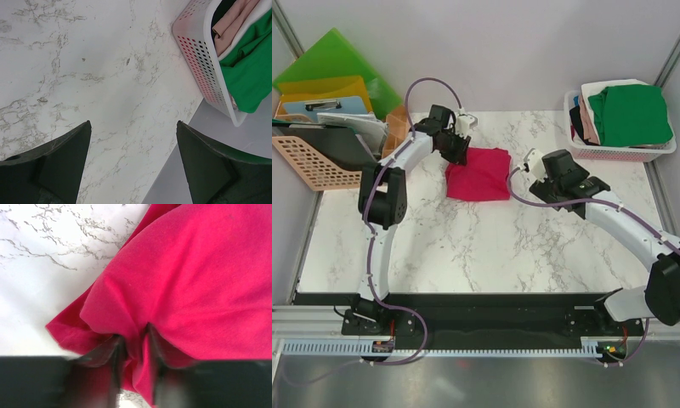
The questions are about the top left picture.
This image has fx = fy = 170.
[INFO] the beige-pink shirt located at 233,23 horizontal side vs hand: right
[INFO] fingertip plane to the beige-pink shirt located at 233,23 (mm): 214
